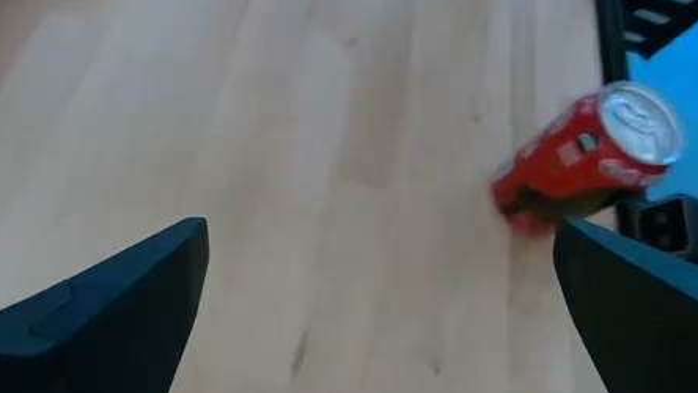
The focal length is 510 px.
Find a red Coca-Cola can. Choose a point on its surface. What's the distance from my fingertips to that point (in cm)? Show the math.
Where the fingertips would meet: at (375, 238), depth ≈ 11.0 cm
Red Coca-Cola can: at (604, 151), depth ≈ 28.3 cm
Forward = object depth - fingertip depth = 28.3 - 11.0 = 17.3 cm
Right of the fingertips ≈ 14.4 cm
Down from the fingertips ≈ -1.8 cm
Distance = √(forward² + right² + down²) = √(17.3² + 14.4² + (-1.8)²) = 22.6 cm
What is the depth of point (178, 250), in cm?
9.0
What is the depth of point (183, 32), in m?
0.393
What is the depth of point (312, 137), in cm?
37.6
